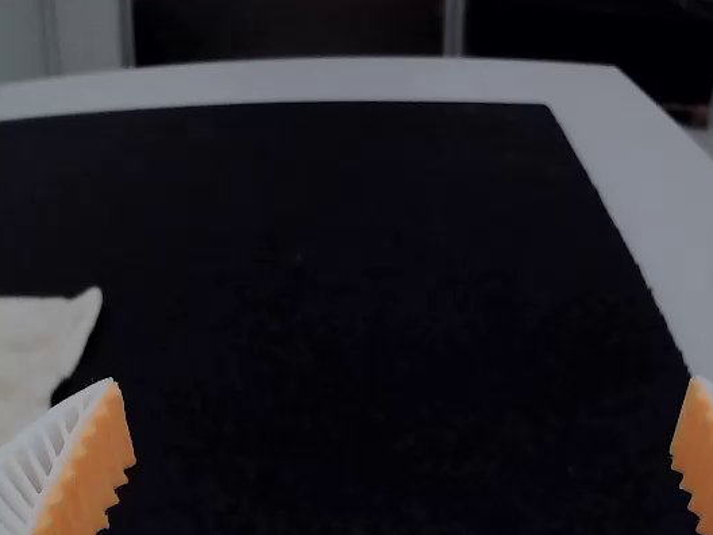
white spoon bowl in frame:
No
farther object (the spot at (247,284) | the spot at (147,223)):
The spot at (147,223)
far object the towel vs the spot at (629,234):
The spot at (629,234)
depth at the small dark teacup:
Small dark teacup not found
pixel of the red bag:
Not in view
